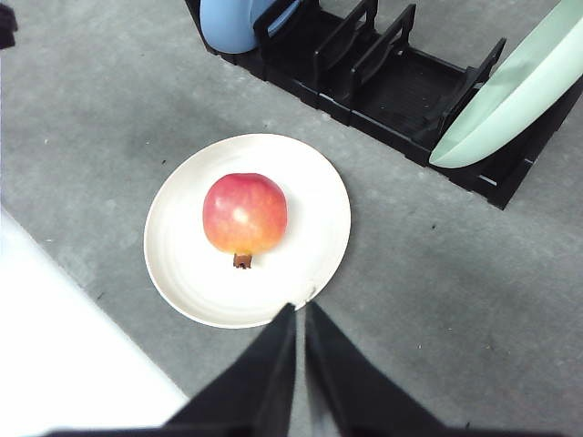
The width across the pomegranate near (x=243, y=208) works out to 0.08 meters.
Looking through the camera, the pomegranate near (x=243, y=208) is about 0.36 meters away.
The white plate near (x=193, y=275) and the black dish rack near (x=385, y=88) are 0.29 meters apart.
